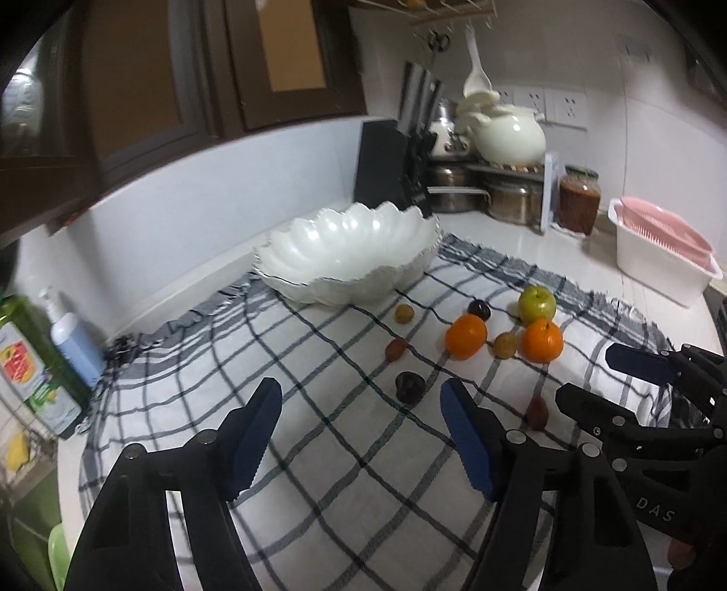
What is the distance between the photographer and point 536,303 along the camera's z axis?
26.1cm

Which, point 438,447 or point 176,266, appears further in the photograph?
point 176,266

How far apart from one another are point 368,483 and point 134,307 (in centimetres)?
45.1

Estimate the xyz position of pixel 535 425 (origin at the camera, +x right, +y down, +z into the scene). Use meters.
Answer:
(0.146, 0.096, 0.184)

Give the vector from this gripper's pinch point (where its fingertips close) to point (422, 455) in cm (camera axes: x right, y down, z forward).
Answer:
(4.9, 8.1, 6.5)

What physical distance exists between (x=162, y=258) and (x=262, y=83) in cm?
40.8

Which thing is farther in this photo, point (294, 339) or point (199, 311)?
point (199, 311)

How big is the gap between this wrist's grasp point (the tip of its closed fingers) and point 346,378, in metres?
0.148

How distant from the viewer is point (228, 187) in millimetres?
418

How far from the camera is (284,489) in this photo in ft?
0.606

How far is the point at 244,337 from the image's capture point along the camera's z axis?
34.9 centimetres

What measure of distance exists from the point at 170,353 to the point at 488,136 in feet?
2.199

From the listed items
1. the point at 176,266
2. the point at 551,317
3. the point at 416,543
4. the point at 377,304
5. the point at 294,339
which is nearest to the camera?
the point at 416,543

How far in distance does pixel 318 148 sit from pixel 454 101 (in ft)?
1.163

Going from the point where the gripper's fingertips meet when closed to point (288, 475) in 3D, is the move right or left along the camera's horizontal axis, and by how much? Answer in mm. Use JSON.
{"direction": "left", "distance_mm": 59}

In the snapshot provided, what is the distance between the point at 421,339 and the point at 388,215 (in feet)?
0.919

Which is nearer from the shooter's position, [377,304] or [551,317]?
[551,317]

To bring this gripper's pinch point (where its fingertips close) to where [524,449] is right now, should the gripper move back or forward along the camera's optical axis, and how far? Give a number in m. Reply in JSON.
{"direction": "back", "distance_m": 0.067}

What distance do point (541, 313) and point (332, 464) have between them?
257 millimetres

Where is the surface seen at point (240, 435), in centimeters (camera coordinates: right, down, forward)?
(-3.7, 3.9, 7.4)

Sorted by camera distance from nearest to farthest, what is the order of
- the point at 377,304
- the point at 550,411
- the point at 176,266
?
the point at 550,411
the point at 377,304
the point at 176,266

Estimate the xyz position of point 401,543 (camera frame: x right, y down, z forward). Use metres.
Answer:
(0.028, 0.161, 0.140)

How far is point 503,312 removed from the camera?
0.314 metres

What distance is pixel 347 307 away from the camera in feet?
1.214

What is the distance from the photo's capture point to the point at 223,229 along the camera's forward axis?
0.444 metres

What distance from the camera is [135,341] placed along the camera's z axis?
338mm

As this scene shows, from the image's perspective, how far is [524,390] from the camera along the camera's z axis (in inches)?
8.74
